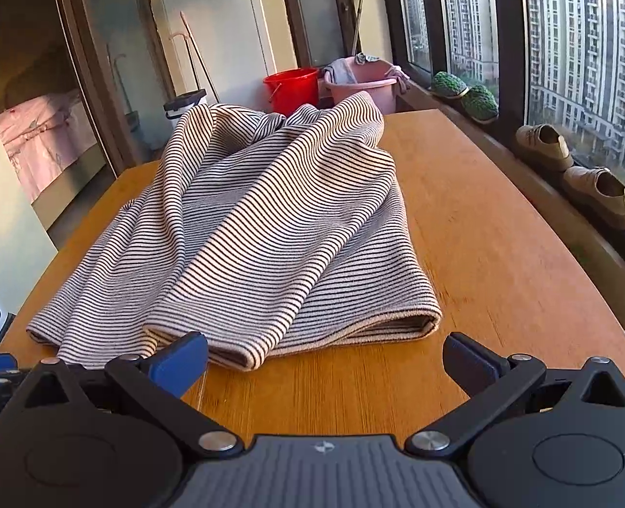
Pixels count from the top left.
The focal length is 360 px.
Ranking the surface at <388, 191> and the surface at <280, 55> by distance from the camera, which comes out farther? Use a full sentence.
Of the surface at <388, 191> and the surface at <280, 55>, the more remote from the camera is the surface at <280, 55>.

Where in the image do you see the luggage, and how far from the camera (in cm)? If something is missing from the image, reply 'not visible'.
not visible

Could you tell me how far apart the surface at <296, 26> and the surface at <557, 116> really are? Use a full sentence.
Measured in 3D, the distance from the surface at <296, 26> to the surface at <557, 116> is 176.7 centimetres.

Give the pixel coordinates of a bed. If something is missing from the image, reply 'not visible'.
<44, 134>

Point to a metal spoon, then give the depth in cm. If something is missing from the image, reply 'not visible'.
not visible

Give a pixel on the wooden table, and its distance along the optical axis in cm. If something is missing from the image, reply 'not visible'.
<489, 231>, 28.3 centimetres

